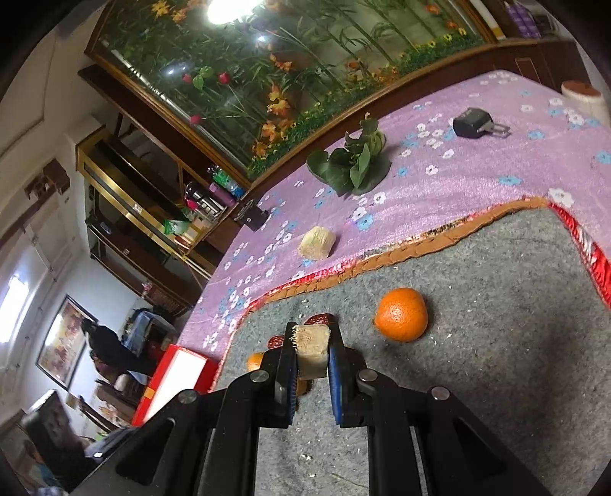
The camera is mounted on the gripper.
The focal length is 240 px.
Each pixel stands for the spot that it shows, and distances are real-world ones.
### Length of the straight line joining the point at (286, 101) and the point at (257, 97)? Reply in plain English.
distance from the point at (286, 101) to the point at (257, 97) is roughly 0.192 meters

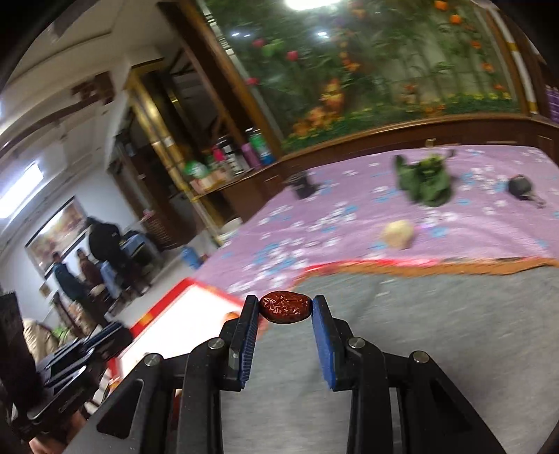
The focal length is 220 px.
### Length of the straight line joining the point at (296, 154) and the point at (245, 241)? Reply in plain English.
distance from the point at (296, 154) to the point at (245, 241) is roughly 1.105 meters

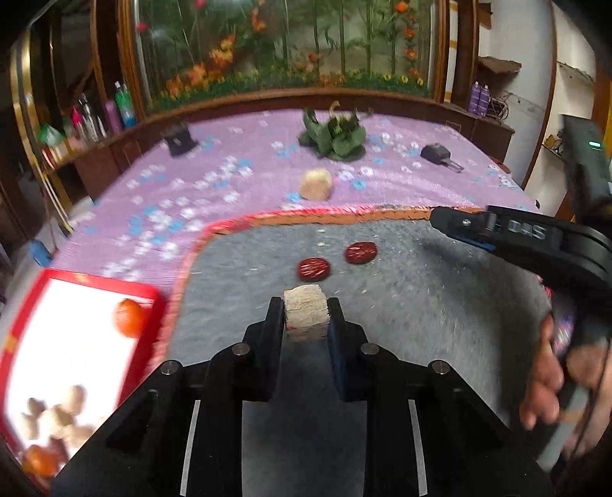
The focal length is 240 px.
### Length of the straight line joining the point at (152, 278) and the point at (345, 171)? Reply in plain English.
distance from the point at (152, 278) to the point at (345, 171) is roughly 0.294 meters

